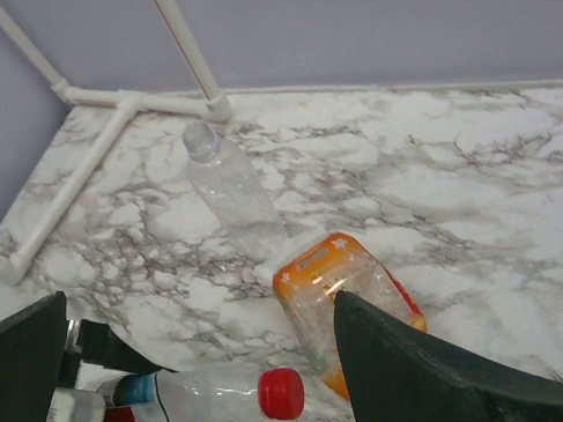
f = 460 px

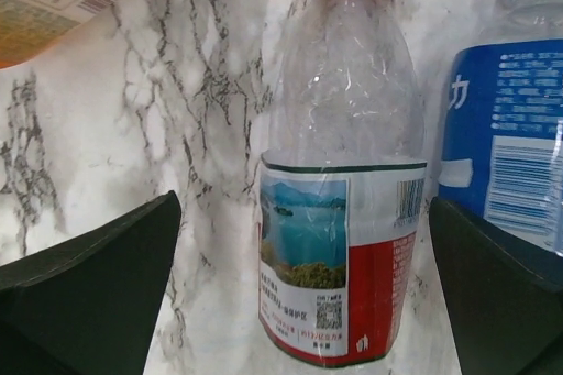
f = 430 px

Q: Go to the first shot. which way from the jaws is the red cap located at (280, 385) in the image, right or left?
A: Right.
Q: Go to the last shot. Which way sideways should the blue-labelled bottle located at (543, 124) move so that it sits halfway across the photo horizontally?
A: Left.
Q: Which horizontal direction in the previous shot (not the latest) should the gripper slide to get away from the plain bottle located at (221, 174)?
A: Left.
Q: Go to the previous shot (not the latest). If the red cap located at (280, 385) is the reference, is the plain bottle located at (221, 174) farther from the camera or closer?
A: Farther.
